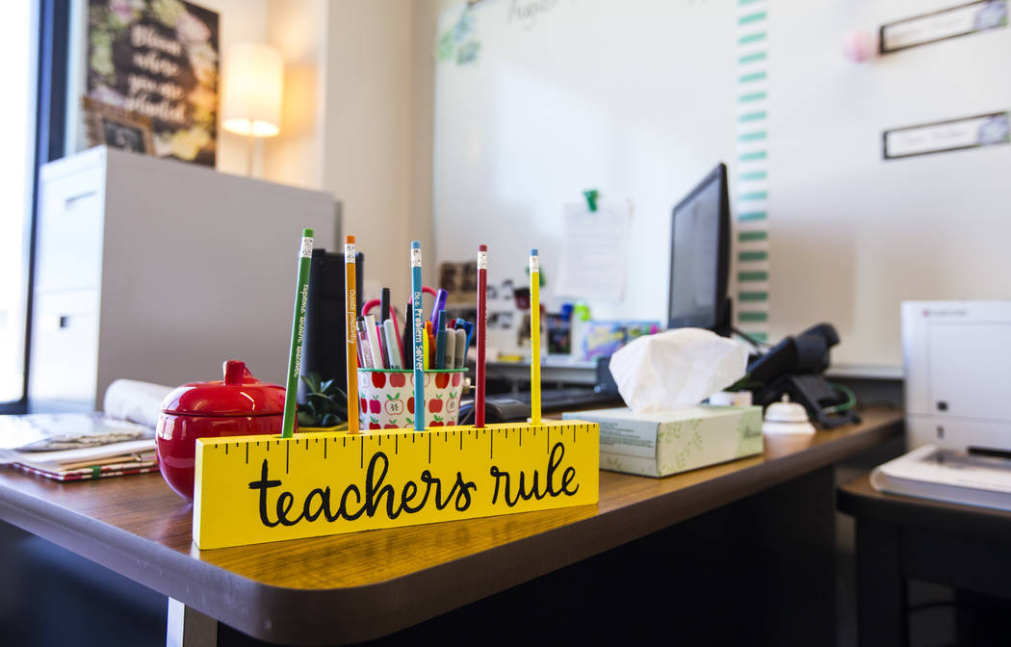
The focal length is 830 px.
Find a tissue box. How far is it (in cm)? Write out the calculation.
Position in the image: (673, 438)
Opposite edges: (562, 418), (761, 433)
Size in the image = √((761 − 562)² + (433 − 418)²) = 200 px
Real size ≈ 22.1 cm
Depth = focal length × real size / size in the image = 830 × 22.1 / 200 = 91.7 cm
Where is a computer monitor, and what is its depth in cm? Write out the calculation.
Position in the image: (702, 257)
Opposite edges: (695, 325), (710, 172)
Size in the image = √((710 − 695)² + (325 − 172)²) = 154 px
Real size ≈ 32.2 cm
Depth = focal length × real size / size in the image = 830 × 32.2 / 154 = 173.5 cm
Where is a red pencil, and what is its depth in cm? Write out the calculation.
Position in the image: (480, 331)
Opposite edges: (479, 427), (484, 245)
Size in the image = √((484 − 479)² + (427 − 245)²) = 182 px
Real size ≈ 16.4 cm
Depth = focal length × real size / size in the image = 830 × 16.4 / 182 = 74.8 cm
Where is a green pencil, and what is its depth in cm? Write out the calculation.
Position in the image: (298, 332)
Opposite edges: (287, 436), (307, 229)
Size in the image = √((307 − 287)² + (436 − 229)²) = 208 px
Real size ≈ 16.5 cm
Depth = focal length × real size / size in the image = 830 × 16.5 / 208 = 65.8 cm
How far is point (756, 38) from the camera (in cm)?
216.3
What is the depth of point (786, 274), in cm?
207.1
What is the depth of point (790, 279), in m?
2.064
